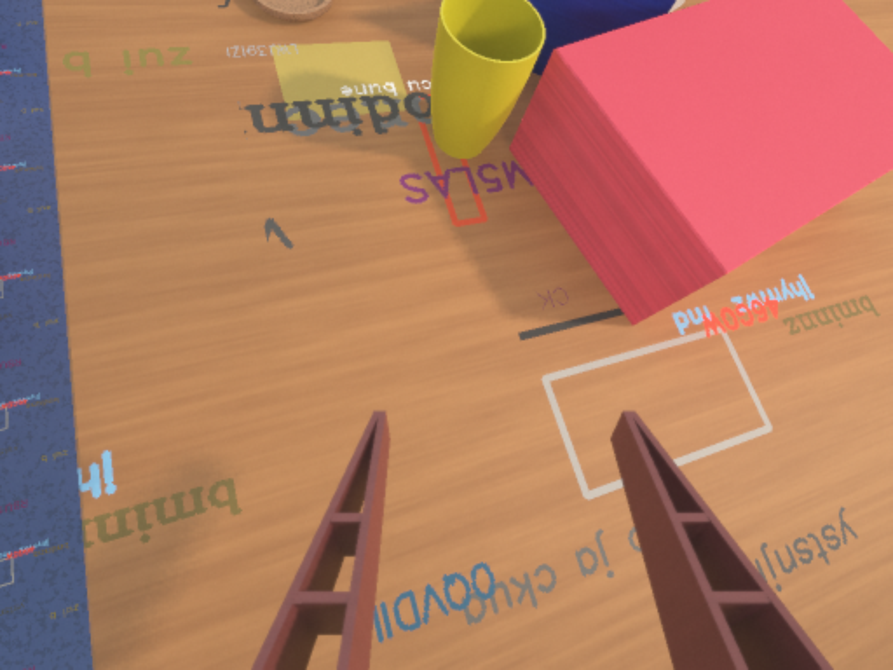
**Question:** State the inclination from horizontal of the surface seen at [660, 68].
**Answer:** Roughly 0°

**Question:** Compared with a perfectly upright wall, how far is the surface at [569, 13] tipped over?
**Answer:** Roughly 0°

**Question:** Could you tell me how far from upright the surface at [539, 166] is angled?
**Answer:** Roughly 0°

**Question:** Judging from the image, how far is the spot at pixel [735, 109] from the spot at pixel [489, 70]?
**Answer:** Roughly 126 mm

